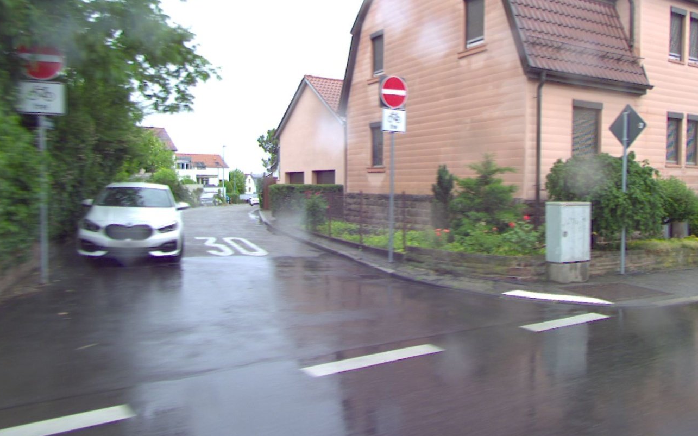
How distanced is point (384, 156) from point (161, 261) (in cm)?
883

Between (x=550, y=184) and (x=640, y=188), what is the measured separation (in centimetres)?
166

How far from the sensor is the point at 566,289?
853 cm

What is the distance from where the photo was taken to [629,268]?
10438 millimetres

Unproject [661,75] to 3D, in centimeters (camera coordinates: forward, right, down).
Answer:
(1476, 868, -381)

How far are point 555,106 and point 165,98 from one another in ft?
28.9

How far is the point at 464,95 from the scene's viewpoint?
44.7ft

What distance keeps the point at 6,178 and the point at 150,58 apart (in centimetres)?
308

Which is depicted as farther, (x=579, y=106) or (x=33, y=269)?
(x=579, y=106)

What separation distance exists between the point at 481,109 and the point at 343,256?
5.15 meters

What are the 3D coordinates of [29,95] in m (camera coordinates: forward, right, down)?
(7.48, -4.51, -1.66)

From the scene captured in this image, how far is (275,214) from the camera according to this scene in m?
20.2

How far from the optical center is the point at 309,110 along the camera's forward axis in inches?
1009

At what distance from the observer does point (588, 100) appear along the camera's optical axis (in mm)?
13111

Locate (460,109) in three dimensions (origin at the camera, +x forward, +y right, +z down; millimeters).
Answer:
(13765, 2887, -2692)

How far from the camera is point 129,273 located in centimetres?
926

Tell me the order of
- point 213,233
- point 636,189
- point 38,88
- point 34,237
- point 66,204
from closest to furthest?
point 38,88 < point 34,237 < point 636,189 < point 66,204 < point 213,233

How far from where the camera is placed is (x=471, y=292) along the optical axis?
9.21 meters

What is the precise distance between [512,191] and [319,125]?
548 inches

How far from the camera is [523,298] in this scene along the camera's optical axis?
8.92 meters

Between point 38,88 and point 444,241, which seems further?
point 444,241

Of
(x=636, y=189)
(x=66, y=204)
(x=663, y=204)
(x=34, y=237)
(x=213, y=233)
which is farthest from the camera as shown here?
(x=213, y=233)

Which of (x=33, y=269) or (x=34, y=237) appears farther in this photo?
(x=34, y=237)
